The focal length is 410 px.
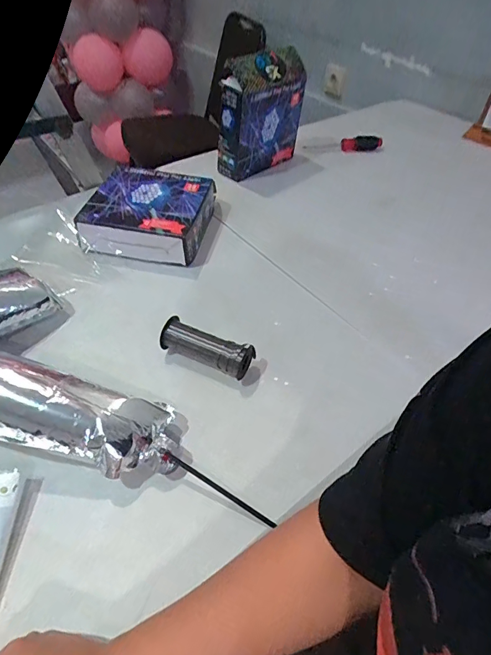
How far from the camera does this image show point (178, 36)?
2223 millimetres

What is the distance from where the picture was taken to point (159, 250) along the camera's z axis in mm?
683

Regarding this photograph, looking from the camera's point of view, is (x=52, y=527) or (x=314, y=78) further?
(x=314, y=78)

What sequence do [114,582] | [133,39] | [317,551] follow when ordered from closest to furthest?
[317,551] → [114,582] → [133,39]

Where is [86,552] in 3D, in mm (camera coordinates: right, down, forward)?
(-156, 221, 404)

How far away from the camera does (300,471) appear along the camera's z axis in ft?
1.54

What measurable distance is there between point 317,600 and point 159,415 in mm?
249

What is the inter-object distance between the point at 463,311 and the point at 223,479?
482 millimetres

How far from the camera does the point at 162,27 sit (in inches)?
89.96

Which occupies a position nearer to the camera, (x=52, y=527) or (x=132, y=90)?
(x=52, y=527)

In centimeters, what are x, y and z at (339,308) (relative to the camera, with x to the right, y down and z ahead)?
(14.7, -2.9, 64.4)

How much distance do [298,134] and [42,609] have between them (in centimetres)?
95.5

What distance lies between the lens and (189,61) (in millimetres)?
2260

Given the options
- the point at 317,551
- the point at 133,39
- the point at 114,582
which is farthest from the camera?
the point at 133,39

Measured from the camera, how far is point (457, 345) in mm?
602

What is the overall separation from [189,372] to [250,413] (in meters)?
0.10

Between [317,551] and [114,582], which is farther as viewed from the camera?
[114,582]

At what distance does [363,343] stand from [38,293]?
0.47 metres

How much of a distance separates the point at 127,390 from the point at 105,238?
0.920 ft

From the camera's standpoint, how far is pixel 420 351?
596 millimetres

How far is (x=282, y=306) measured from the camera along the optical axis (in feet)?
2.10

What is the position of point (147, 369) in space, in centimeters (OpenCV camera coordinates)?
(-13.2, 5.7, 55.3)

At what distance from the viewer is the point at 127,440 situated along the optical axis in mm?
429
